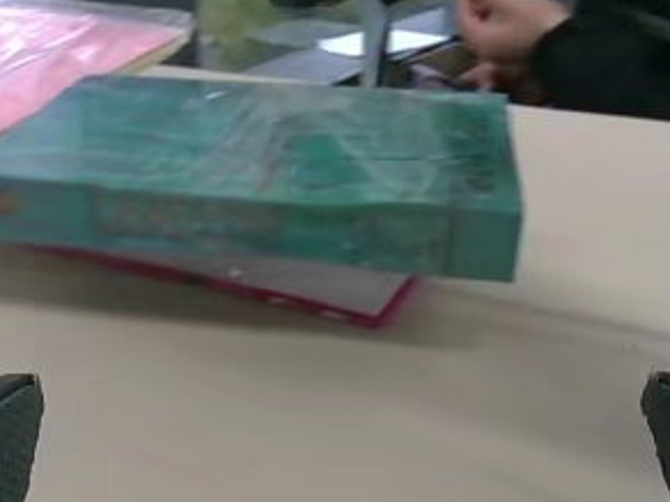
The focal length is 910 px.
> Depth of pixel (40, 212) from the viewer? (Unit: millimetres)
It's roughly 398 millimetres from the lens.
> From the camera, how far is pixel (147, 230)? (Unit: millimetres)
It's roughly 392 millimetres from the lens.
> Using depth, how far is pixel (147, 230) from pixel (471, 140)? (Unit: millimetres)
Roughly 152 millimetres in a straight line.
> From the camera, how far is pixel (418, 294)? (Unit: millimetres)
About 416 millimetres.
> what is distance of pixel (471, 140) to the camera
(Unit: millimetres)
Depth: 427 millimetres.
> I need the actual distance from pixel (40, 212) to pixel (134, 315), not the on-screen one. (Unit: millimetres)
I get 65 millimetres.
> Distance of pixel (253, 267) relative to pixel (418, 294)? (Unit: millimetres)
Straight line: 76 millimetres.
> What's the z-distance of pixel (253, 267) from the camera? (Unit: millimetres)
414 millimetres or so.
